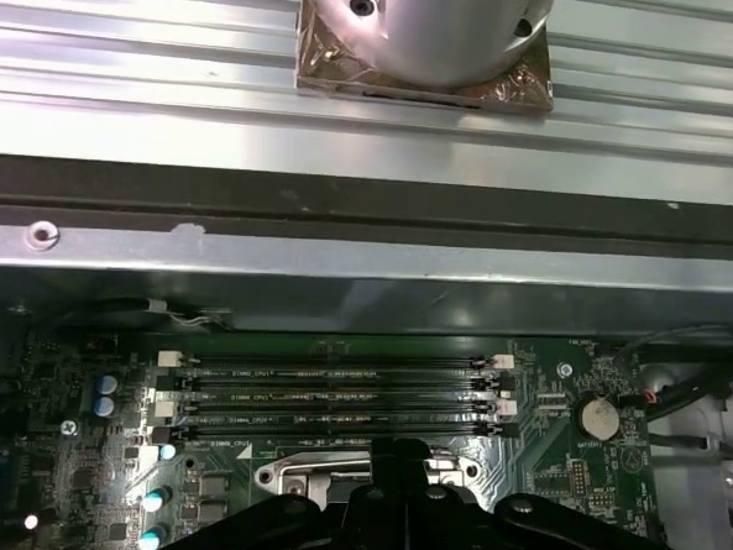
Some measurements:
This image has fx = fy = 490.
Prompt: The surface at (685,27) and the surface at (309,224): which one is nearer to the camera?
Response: The surface at (309,224), by the look of it.

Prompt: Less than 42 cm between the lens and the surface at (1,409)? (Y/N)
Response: Y

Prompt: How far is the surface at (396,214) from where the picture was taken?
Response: Its depth is about 8.9 cm.

